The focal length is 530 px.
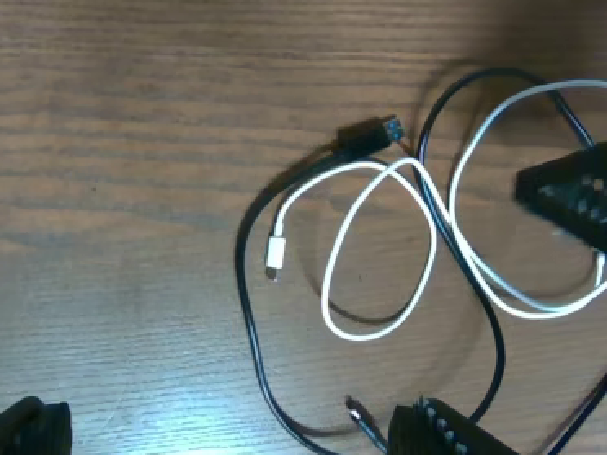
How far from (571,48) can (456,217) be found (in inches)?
5.14

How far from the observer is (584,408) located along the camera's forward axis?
1.217 feet

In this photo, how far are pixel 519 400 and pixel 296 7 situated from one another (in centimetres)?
27.8

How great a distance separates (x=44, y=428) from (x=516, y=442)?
13.41 inches

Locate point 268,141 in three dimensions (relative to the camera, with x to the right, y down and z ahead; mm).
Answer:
(-20, -48, 296)

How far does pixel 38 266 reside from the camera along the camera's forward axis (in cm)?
25.9

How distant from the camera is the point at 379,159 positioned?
31.7 cm

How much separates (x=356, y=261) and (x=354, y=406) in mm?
87

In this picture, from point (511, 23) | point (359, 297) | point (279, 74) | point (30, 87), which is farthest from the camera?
point (511, 23)

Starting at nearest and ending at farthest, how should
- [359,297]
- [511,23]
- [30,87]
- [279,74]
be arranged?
[30,87]
[279,74]
[359,297]
[511,23]

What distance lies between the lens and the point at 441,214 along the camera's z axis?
33.0cm

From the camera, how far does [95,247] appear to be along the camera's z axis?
0.268 m

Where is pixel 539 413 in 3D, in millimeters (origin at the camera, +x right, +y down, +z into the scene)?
(150, 120, 360)

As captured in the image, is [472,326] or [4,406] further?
[472,326]

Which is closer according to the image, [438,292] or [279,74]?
[279,74]

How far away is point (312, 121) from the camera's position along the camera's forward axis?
0.303 meters

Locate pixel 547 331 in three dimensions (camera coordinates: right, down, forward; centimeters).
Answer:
(15.4, 6.7, 35.9)

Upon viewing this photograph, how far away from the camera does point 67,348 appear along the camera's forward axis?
266 mm

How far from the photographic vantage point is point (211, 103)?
285 mm

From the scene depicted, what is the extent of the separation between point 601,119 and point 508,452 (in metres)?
0.344

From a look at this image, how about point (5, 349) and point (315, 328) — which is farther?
point (315, 328)

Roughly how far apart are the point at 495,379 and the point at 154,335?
215 millimetres

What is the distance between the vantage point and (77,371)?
0.268 metres
